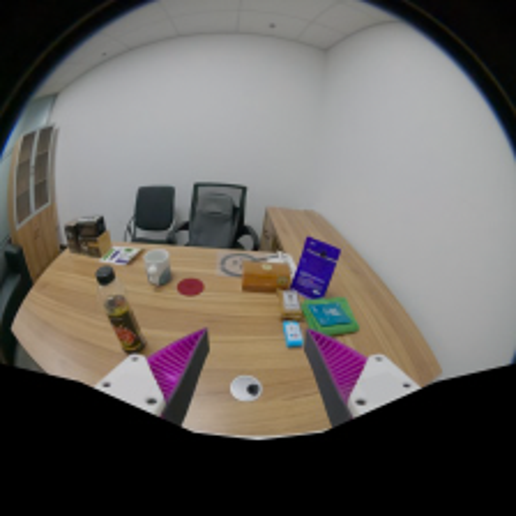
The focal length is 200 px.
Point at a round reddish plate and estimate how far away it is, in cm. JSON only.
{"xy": [196, 289], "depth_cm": 63.0}
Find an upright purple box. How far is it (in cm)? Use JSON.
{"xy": [316, 270], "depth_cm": 64.3}
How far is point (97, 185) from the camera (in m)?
1.521
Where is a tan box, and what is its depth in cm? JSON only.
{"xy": [266, 272], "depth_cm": 63.3}
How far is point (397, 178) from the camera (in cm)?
75.3
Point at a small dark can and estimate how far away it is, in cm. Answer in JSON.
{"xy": [104, 272], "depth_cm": 29.1}
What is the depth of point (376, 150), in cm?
87.7
